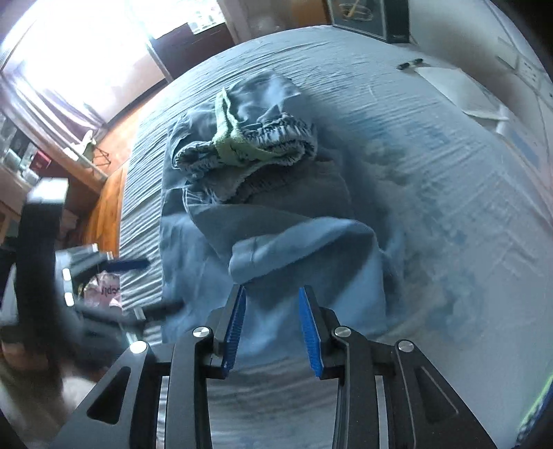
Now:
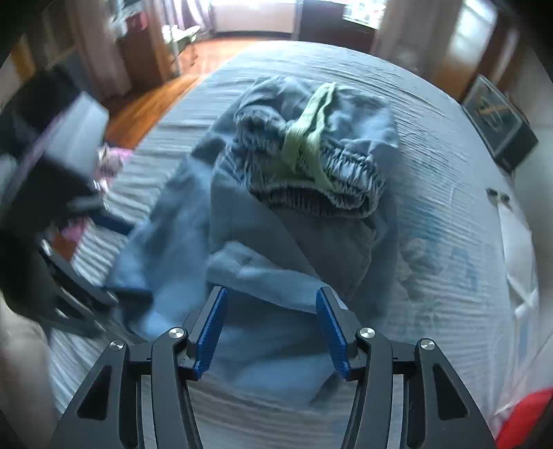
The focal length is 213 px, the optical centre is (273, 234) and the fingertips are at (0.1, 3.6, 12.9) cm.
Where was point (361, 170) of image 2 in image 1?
[284, 127]
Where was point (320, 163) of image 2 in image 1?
[253, 145]
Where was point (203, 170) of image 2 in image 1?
[180, 217]
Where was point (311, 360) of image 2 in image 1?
[360, 277]
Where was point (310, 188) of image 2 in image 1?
[261, 167]
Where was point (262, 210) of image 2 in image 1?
[240, 207]
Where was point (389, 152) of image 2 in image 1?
[297, 101]
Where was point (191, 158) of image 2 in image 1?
[165, 218]
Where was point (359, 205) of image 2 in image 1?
[303, 151]
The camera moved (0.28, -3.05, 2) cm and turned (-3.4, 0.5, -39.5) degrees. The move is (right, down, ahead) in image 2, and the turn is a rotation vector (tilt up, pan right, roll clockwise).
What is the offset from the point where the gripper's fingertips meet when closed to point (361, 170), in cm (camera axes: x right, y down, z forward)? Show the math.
Match in image 1: (284, 127)
Lens distortion: too large to triangulate
Depth ~ 16.9 cm
Right of the camera ~ 7.7 cm
Down from the camera ~ -5.6 cm
From the fingertips = (right, down, depth) - fingertips = (7.7, -5.6, 16.9) - (0.1, 3.6, 12.9) = (7.6, -9.2, 4.0) cm
Would the fingertips close on that exact spot? no
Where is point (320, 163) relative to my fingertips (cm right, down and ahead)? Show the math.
Match in image 1: (253, 145)
Lens distortion: too large to triangulate
Depth ~ 16.7 cm
Right of the camera ~ 3.9 cm
Down from the camera ~ -5.8 cm
From the fingertips = (right, down, depth) - fingertips = (3.9, -5.8, 16.7) - (0.1, 3.6, 12.9) = (3.8, -9.4, 3.8) cm
Would the fingertips close on that exact spot? no
